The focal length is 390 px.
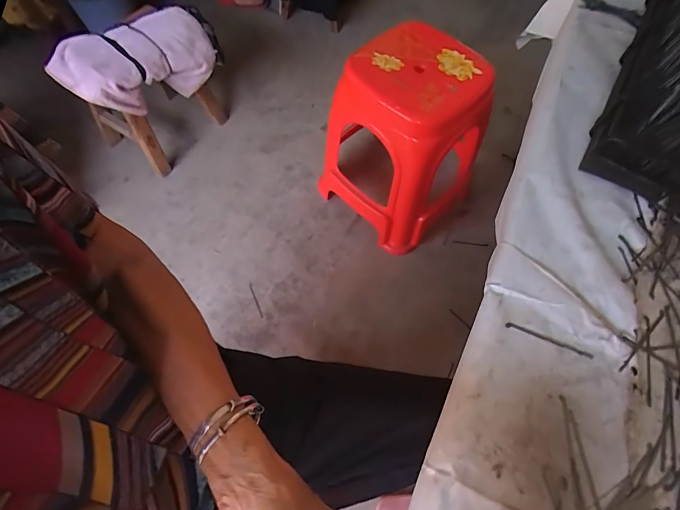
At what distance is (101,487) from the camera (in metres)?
0.29

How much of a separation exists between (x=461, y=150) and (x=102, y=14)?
4.735 feet

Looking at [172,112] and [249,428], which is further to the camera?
[172,112]

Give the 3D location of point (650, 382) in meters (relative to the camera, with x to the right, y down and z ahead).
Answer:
(0.360, 0.148, 0.445)

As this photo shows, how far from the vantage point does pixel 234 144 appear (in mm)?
1379

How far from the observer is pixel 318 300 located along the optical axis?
1140mm

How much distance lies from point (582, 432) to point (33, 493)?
1.621ft

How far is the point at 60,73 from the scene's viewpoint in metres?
1.02

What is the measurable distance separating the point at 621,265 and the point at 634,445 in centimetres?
22.1

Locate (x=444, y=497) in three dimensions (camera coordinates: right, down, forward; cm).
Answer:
(10.6, 24.5, 40.1)

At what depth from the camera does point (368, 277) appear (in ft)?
3.74

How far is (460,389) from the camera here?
451 millimetres

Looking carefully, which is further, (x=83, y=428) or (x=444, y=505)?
(x=444, y=505)

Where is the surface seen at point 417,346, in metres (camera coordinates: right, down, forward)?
(0.212, 0.246, 1.061)

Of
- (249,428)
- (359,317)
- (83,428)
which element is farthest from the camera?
(359,317)

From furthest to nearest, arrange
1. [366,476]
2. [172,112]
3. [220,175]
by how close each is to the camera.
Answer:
[172,112] > [220,175] > [366,476]

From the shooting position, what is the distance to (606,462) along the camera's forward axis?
0.42 m

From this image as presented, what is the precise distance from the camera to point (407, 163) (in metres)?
0.93

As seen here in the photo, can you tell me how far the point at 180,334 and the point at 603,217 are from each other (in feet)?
1.86

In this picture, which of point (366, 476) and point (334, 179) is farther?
point (334, 179)

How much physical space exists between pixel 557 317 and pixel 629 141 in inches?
10.20

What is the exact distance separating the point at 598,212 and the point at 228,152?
116.2cm

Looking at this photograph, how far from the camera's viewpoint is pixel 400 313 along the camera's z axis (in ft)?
3.62
